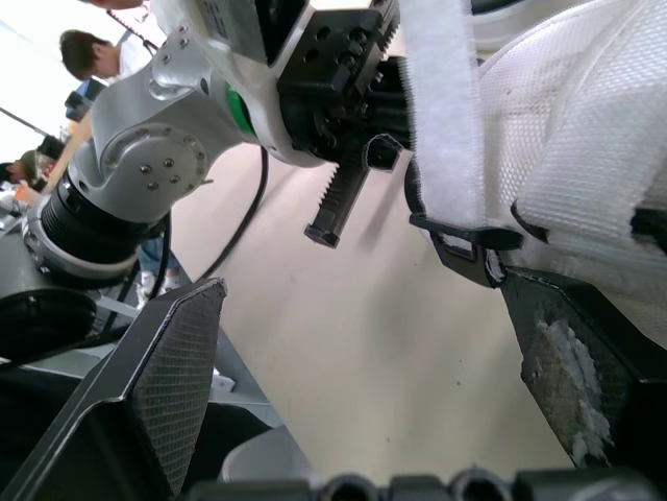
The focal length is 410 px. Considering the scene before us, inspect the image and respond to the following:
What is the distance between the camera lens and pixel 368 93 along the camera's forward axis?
0.142 metres

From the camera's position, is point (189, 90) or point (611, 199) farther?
point (189, 90)

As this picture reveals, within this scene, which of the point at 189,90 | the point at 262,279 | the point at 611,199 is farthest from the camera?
the point at 262,279

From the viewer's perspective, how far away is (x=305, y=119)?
15.2cm

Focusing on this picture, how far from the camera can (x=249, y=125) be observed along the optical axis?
0.564ft

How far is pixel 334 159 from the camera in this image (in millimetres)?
167

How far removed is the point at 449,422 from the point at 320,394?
6.8 centimetres

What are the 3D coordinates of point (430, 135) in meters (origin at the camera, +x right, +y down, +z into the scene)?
(0.019, -0.024, 0.082)

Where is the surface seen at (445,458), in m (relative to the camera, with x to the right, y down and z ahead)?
(0.037, 0.070, 0.137)

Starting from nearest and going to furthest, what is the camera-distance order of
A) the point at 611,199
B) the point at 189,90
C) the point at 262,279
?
the point at 611,199 < the point at 189,90 < the point at 262,279

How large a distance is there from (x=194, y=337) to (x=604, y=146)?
0.082m

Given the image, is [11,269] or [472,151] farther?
[11,269]

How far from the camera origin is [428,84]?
0.075 meters

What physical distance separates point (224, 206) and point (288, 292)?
142 mm

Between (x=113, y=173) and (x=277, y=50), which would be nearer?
(x=277, y=50)

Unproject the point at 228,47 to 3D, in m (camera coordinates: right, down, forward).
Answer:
(-0.033, -0.064, 0.125)

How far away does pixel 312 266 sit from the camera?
0.760 ft

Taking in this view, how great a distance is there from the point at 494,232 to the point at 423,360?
8.6 cm

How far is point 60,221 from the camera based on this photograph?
215 mm

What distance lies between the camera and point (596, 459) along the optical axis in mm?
64

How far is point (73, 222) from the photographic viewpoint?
0.702 feet

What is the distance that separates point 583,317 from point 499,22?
0.165m
